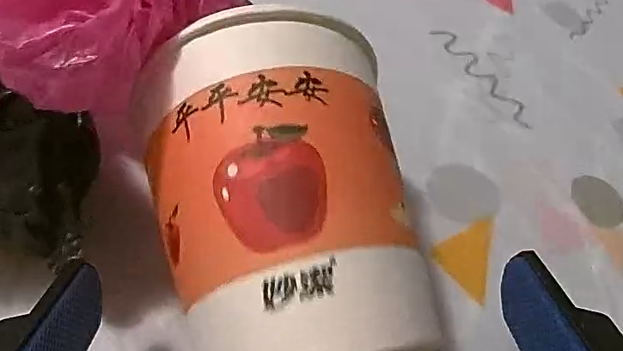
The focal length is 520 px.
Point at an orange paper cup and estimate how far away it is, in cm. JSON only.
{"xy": [272, 169], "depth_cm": 10.4}
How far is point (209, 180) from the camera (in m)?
0.105
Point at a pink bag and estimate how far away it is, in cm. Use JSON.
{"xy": [58, 18], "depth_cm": 10.4}
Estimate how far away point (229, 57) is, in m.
0.118
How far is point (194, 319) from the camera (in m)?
0.102
